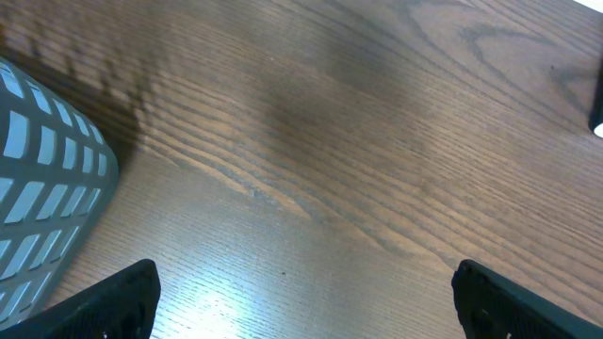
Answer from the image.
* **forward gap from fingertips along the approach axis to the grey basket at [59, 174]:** 9.4 cm.
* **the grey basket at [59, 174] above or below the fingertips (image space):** Above.
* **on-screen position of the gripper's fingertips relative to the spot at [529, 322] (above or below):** Above.
